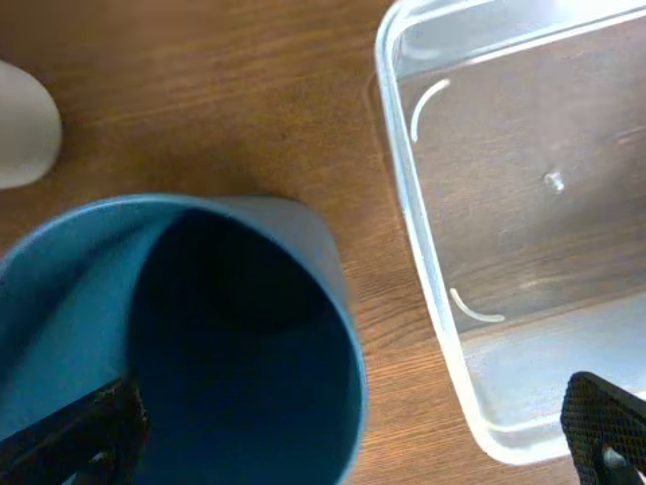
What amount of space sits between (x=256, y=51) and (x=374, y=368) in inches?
7.87

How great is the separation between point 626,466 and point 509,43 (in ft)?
0.748

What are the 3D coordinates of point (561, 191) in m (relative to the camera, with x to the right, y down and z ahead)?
(0.142, -0.030, 0.248)

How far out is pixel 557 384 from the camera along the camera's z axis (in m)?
0.268

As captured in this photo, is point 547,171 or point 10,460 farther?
point 547,171

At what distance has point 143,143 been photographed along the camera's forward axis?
260mm

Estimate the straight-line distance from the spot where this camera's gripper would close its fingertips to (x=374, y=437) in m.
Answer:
0.210

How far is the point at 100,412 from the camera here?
8.2 cm

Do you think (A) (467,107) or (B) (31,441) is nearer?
(B) (31,441)

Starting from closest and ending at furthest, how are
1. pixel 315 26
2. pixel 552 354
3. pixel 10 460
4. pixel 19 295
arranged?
pixel 10 460, pixel 19 295, pixel 315 26, pixel 552 354

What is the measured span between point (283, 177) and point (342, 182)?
35 millimetres

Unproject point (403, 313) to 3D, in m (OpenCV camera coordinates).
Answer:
(0.050, 0.043, 0.266)

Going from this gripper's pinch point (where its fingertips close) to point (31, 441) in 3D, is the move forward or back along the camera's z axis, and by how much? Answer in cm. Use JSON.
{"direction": "back", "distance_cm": 2.5}

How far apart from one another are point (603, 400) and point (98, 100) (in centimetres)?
27.7

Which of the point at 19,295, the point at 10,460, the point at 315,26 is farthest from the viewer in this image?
the point at 315,26

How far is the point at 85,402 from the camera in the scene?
83 millimetres

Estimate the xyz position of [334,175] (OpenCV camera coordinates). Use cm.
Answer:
(0.7, -3.9, 25.5)

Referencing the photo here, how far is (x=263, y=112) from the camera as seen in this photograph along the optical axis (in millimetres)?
252

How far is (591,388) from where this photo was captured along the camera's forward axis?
0.081m

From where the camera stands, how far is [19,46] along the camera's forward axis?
10.08 inches

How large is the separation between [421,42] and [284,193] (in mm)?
115

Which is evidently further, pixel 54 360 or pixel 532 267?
pixel 532 267

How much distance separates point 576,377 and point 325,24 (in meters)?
0.221

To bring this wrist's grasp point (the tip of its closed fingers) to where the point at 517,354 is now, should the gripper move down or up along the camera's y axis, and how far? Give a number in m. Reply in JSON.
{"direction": "down", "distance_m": 0.037}

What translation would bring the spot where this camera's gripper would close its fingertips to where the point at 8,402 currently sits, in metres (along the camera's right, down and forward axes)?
(-0.085, 0.006, 0.020)

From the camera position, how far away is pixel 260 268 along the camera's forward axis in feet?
0.870

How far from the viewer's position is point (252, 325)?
270 millimetres
